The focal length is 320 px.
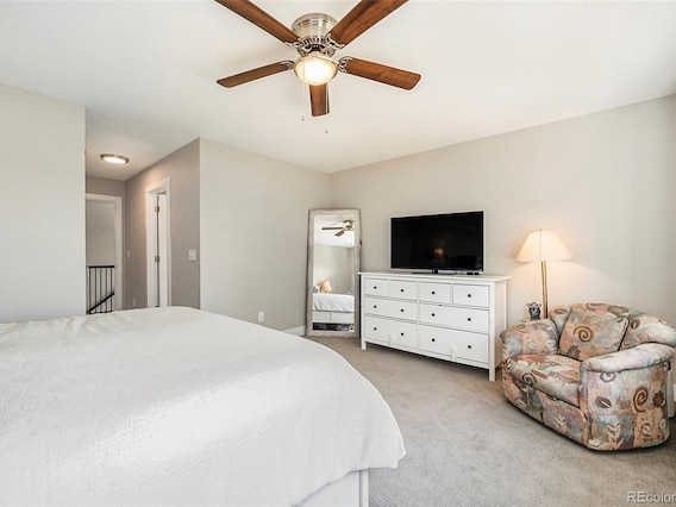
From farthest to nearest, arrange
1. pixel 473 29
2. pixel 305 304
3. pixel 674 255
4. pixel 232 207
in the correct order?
pixel 305 304 → pixel 232 207 → pixel 674 255 → pixel 473 29

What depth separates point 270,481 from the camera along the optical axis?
939 mm

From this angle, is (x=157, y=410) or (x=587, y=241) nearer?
(x=157, y=410)

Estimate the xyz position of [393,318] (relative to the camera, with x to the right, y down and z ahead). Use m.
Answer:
(0.62, 0.74, 3.66)

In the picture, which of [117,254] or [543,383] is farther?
[117,254]

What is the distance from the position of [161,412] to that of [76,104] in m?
2.96

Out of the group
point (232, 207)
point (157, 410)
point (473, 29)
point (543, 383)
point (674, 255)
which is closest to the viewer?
point (157, 410)

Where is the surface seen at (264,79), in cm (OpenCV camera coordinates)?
(-54, -126, 227)

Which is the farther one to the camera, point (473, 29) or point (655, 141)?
point (655, 141)

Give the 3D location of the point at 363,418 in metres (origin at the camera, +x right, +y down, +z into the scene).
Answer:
(0.09, 0.63, 1.23)

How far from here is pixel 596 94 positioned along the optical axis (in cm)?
260

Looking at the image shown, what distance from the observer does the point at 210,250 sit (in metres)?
3.47

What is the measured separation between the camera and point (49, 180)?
7.90 feet

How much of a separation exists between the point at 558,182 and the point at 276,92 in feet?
8.87

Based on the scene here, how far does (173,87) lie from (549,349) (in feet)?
11.7

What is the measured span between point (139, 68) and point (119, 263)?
4118 millimetres

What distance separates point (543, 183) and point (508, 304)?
1.23 meters

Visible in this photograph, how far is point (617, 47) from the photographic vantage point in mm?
2016

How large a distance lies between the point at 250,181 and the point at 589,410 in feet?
12.1

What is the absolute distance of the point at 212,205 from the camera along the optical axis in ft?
11.4

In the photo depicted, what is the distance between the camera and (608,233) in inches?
113

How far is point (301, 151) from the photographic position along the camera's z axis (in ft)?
12.8

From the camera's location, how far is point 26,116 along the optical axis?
7.66 ft
